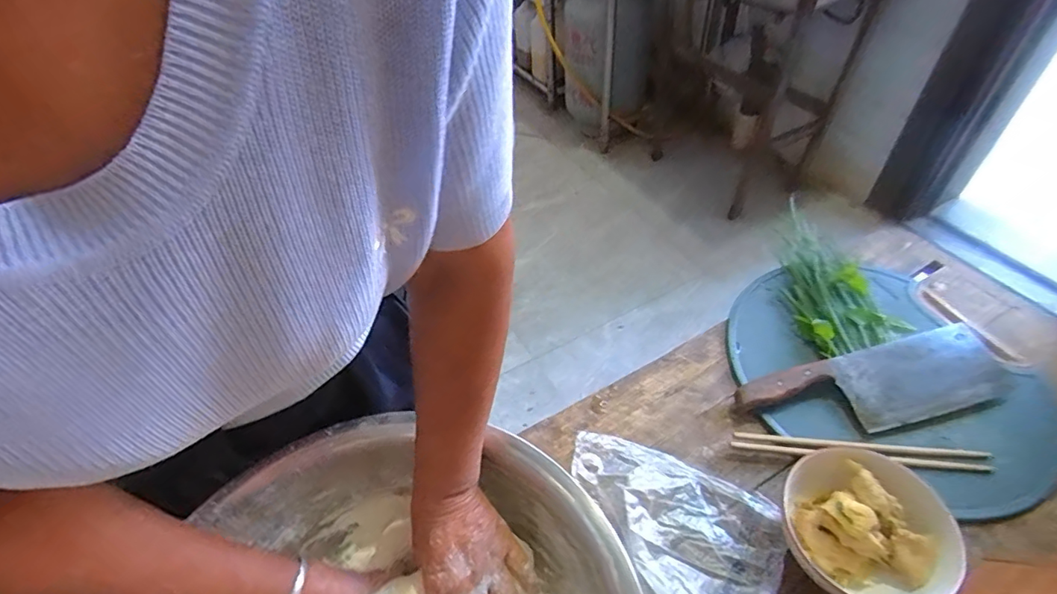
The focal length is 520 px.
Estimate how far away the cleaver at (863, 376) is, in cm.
59.1
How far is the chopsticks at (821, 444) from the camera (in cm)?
55.4
